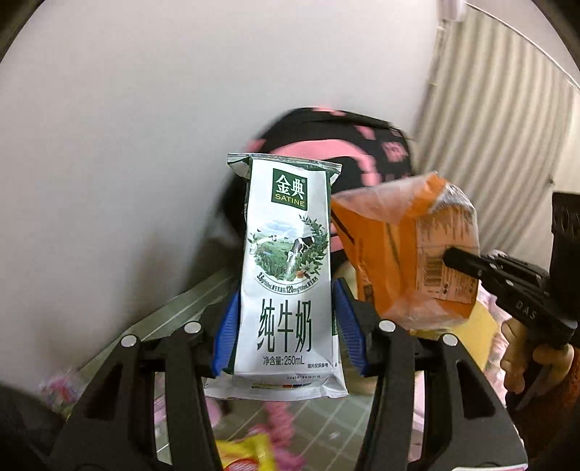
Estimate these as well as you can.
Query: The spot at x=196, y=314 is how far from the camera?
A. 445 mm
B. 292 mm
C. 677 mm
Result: B
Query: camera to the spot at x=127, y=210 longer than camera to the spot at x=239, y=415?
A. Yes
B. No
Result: B
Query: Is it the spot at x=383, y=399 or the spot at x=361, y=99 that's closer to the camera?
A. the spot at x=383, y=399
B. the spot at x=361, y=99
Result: A
